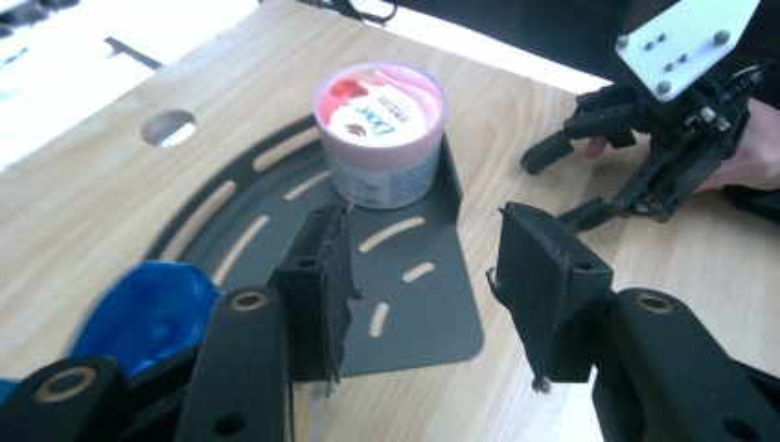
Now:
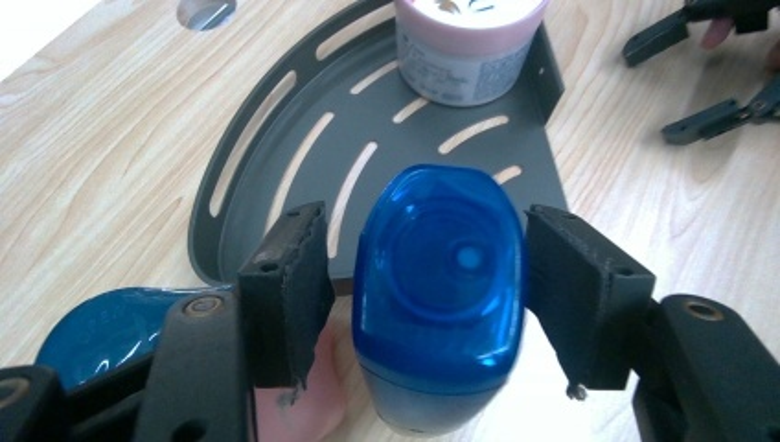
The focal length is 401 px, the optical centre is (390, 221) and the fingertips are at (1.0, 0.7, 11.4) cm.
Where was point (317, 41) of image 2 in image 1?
[253, 155]
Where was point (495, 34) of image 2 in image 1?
[398, 150]
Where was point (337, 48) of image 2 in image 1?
[273, 162]
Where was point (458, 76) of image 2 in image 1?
[372, 184]
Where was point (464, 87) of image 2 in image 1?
[380, 193]
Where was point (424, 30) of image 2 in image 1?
[338, 149]
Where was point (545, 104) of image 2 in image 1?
[454, 206]
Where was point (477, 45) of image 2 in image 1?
[383, 159]
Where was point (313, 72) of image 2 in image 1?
[251, 181]
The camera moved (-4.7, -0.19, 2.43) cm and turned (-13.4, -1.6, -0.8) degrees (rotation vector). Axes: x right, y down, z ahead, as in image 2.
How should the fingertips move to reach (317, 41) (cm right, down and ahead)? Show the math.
Same point in image 1: (253, 155)
Lens distortion: small
Corrected for the turn = (253, 155) rotated by (13.4, 1.6, 0.8) degrees = (258, 52)
Shift in x = 258 - 317 = -59 px
Pixels from centre = 258 - 390 = -132 px
Depth = (focal length * move right - pixels from centre * move ahead) / shift = (401 * (-4.7) - (-132) * 2.43) / (-59) = (-1884.7 - (-320.76)) / (-59) = -1563.94 / (-59) = 26.5 cm
Right of the camera = (x - centre x) * depth / focal length = (317 - 390) * 26.5 / 401 = -4.8 cm
Down from the camera = (y - centre y) * depth / focal length = (41 - 221) * 26.5 / 401 = -11.9 cm
Offset = (right, down, depth) - fingertips = (-4.8, -11.9, 26.5) - (1.0, 0.7, 11.4) = (-5.8, -12.6, 15.1) cm
Between the fingers? no
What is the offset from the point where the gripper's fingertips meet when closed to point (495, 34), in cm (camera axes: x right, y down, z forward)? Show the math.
Same point in image 1: (398, 150)
Lens distortion: small
Corrected for the turn = (398, 150) rotated by (13.4, 1.6, 0.8) degrees = (412, 47)
Shift in x = 412 - 495 = -83 px
Pixels from centre = 412 - 390 = 22 px
Depth = (focal length * move right - pixels from centre * move ahead) / shift = (401 * (-4.7) - 22 * 2.43) / (-83) = (-1884.7 - 53.46) / (-83) = -1938.16 / (-83) = 23.4 cm
Right of the camera: about 6.2 cm
Down from the camera: about -11.0 cm
Offset = (right, down, depth) - fingertips = (6.2, -11.0, 23.4) - (1.0, 0.7, 11.4) = (5.2, -11.7, 12.0) cm
Between the fingers? no
